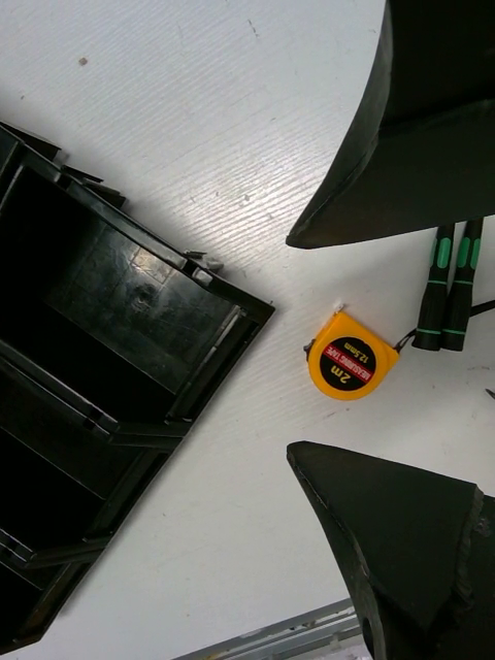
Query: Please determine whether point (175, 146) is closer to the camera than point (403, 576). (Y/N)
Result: N.
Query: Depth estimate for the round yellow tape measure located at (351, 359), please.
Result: ~287mm.
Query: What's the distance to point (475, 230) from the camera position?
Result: ~274mm.
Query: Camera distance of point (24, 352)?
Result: ~257mm.
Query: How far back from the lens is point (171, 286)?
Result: ~314mm.
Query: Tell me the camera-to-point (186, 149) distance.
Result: ~297mm.
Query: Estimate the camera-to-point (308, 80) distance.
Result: ~278mm.
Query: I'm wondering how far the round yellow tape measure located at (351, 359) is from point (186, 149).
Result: ~195mm.
